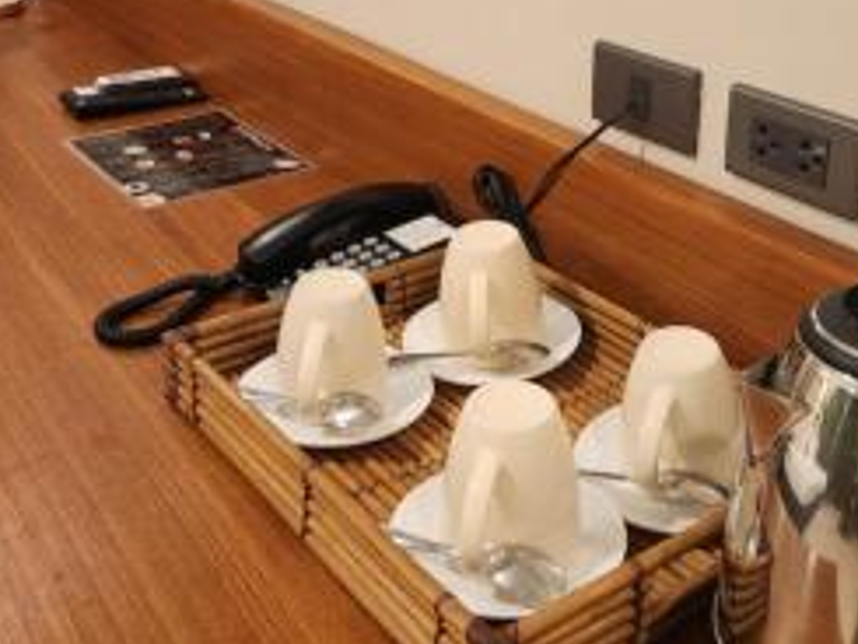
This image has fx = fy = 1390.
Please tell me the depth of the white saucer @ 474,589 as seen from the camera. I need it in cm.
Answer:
73.3 centimetres.
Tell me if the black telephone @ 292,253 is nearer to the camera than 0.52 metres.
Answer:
No.
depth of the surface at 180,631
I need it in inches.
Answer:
29.7 inches.
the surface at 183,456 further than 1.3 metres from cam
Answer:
No.
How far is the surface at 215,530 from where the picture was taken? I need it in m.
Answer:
0.826 metres.
